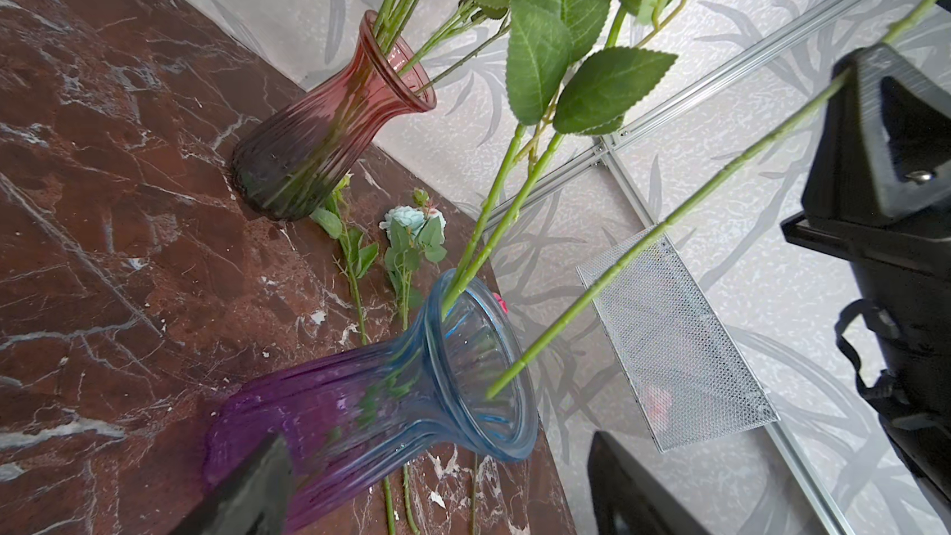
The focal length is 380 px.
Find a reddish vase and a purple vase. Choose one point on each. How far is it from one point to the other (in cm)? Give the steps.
Reddish vase: pixel (295, 157), depth: about 38.6 cm
Purple vase: pixel (359, 408), depth: about 22.2 cm
Gap in the image plane: about 19.6 cm
Depth gap = 38.6 - 22.2 = 16.4 cm
Total distance = sqrt(gap in the image plane^2 + depth gap^2) = sqrt(19.6^2 + 16.4^2) = 25.6 cm
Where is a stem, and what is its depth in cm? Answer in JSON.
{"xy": [520, 129], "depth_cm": 18.4}
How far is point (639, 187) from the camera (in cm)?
89.0
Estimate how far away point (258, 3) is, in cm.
54.0
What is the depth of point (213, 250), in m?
0.355
